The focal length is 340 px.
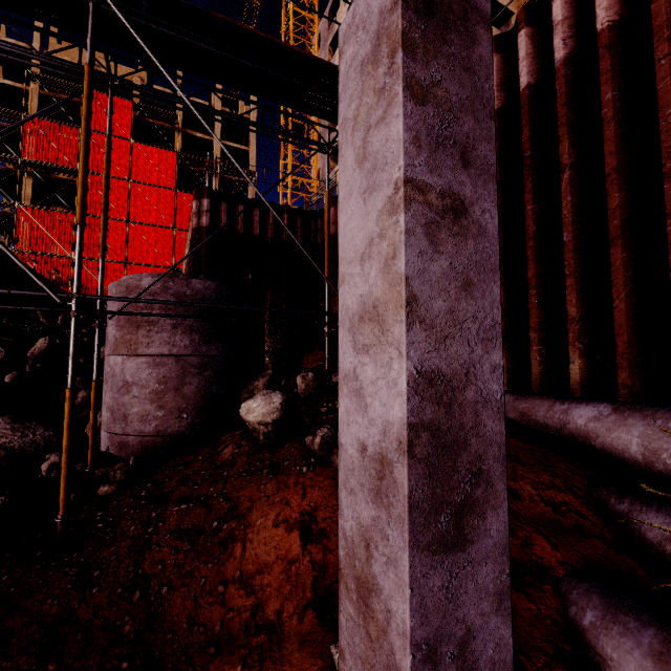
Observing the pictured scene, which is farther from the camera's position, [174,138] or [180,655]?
[174,138]

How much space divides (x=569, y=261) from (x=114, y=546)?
6272 millimetres

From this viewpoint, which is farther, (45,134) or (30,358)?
(45,134)

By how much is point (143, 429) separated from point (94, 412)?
119 centimetres

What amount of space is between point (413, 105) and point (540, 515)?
3081 millimetres

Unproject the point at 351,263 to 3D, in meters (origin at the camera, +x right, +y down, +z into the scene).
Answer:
(0.09, -0.39, 1.82)

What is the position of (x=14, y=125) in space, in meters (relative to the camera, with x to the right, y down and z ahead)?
(-4.84, -3.17, 5.05)

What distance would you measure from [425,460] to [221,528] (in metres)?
3.09

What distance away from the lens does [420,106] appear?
151 cm

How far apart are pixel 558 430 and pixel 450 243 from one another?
317cm

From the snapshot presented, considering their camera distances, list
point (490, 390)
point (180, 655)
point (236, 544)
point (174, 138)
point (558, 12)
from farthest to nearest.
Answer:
point (174, 138) → point (558, 12) → point (236, 544) → point (180, 655) → point (490, 390)

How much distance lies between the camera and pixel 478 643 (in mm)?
1464

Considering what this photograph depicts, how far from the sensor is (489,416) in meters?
1.58

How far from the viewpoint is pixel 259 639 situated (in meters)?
2.62

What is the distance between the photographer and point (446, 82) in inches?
62.9

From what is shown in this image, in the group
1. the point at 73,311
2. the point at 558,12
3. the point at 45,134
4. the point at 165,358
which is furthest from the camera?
the point at 45,134

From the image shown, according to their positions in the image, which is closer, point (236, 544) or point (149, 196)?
point (236, 544)

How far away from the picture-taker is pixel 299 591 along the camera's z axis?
2.80 meters

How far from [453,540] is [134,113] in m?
45.0

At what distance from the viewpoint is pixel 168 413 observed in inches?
248

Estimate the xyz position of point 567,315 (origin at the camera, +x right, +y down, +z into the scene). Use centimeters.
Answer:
(296, -26, 427)

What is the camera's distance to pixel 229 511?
3748mm

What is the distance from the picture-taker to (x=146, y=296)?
6.43 metres
